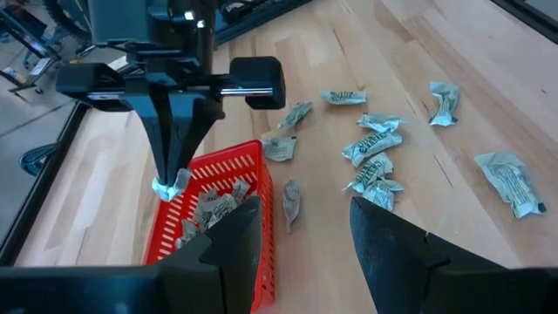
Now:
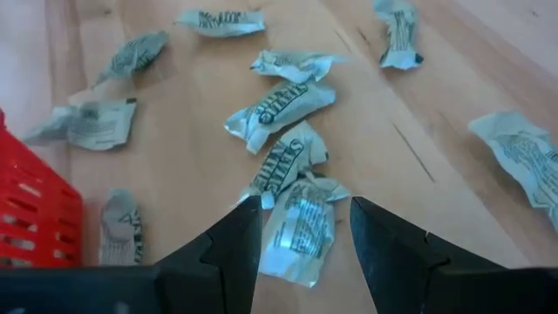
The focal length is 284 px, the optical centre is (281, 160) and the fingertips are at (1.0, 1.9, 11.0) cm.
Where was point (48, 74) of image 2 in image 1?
[250, 123]
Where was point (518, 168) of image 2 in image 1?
[497, 182]
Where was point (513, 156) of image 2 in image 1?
[496, 175]
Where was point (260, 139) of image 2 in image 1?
[359, 160]
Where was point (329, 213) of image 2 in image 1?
[390, 196]
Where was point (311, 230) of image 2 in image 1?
[380, 202]
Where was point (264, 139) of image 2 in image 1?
[361, 160]
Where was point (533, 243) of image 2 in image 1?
[502, 220]
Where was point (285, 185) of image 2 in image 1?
[370, 182]
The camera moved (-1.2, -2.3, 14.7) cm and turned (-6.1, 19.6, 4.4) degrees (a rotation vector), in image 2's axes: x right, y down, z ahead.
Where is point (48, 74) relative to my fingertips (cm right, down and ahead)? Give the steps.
Same point in image 1: (250, 123)
Lens distortion: small
With the camera's turn undone = (250, 123) rotated by (6.1, -19.6, -4.4) degrees = (137, 93)
Parallax in x = 137 - 48 = 89 px
Pixels from centre = 137 - 281 = -144 px
Depth = (focal length * move right - pixels from centre * move ahead) / parallax = (284 * (-1.2) - (-144) * 14.7) / 89 = (-340.8 - (-2116.8)) / 89 = 1776 / 89 = 20.0 cm
Right of the camera ~ -16.7 cm
Down from the camera ~ -6.1 cm
From the fingertips = (right, down, depth) - fingertips = (-16.7, -6.1, 20.0) - (1.0, 1.9, 11.0) = (-17.7, -8.0, 9.0) cm
Would the fingertips close on that exact spot? no
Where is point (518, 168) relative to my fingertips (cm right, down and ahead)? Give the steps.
Same point in image 1: (497, 182)
Lens distortion: small
With the camera's turn undone = (497, 182) rotated by (6.1, -19.6, -4.4) degrees = (371, 140)
Parallax in x = 371 - 518 = -147 px
Pixels from centre = 371 - 281 = 90 px
Depth = (focal length * move right - pixels from centre * move ahead) / parallax = (284 * (-1.2) - 90 * 14.7) / (-147) = (-340.8 - 1323) / (-147) = -1663.8 / (-147) = 11.3 cm
Right of the camera ~ 9.6 cm
Down from the camera ~ 0.3 cm
From the fingertips = (right, down, depth) - fingertips = (9.6, 0.3, 11.3) - (1.0, 1.9, 11.0) = (8.6, -1.6, 0.3) cm
Would the fingertips close on that exact spot? no
